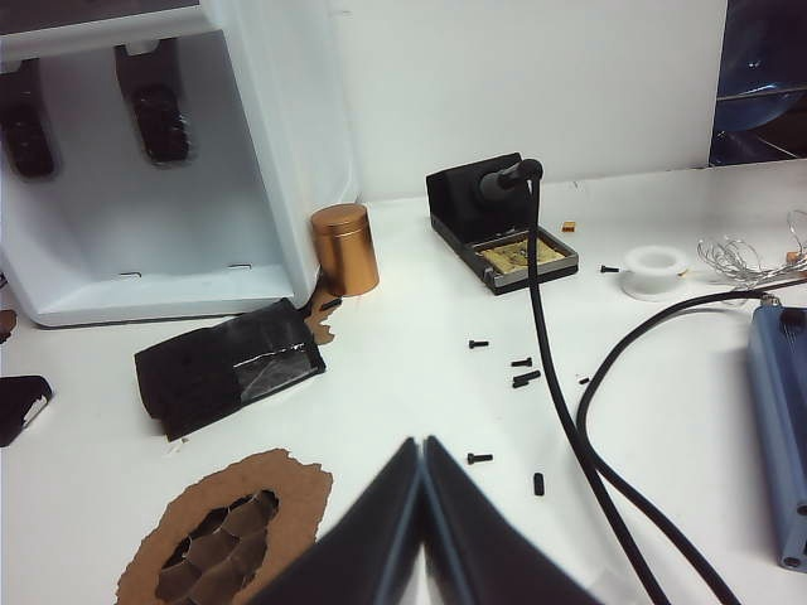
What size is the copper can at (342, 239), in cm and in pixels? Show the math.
Real size ≈ 7.4 cm
Edge pixels: (336, 204), (353, 294)
Size in pixels = √((353 - 336)² + (294 - 204)²) = 92 px
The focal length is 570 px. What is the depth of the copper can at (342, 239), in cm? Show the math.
Distance = focal length · real size / size in pixels = 570 · 7.4 / 92 = 45.8 cm
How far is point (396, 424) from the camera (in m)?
0.338
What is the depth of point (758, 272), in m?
0.414
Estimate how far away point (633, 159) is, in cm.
62.8
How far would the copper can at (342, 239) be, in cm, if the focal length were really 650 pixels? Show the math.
Distance = focal length · real size / size in pixels = 650 · 7.4 / 92 = 52.3 cm
